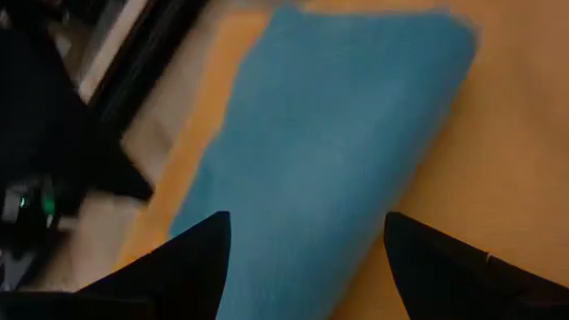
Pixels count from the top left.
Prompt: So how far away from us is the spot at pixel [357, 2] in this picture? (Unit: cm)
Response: About 17.9 cm.

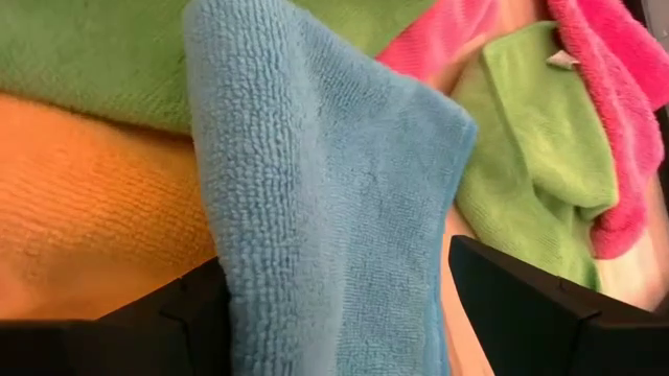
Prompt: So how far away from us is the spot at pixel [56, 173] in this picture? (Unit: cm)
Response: About 10.4 cm.

